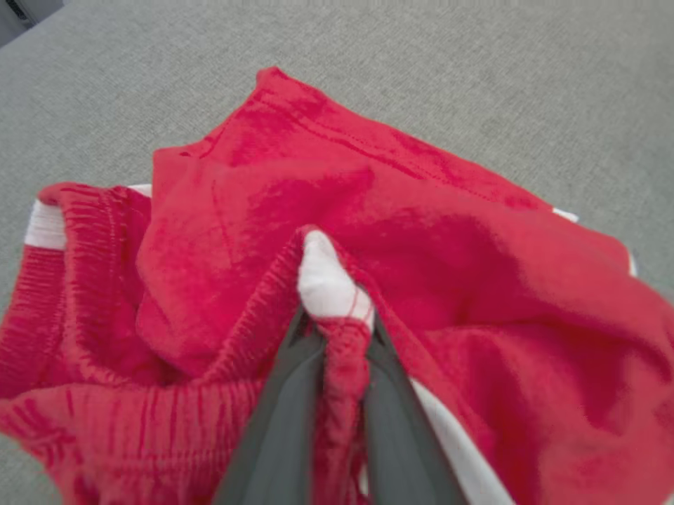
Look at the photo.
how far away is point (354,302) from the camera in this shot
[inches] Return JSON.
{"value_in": 3.0}
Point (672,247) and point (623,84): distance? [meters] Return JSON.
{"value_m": 0.094}
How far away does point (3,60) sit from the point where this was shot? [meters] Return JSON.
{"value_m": 0.189}
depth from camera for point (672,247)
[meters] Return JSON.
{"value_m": 0.156}
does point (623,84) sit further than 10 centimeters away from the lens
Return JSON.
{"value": true}
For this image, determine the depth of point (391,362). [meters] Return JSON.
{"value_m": 0.071}
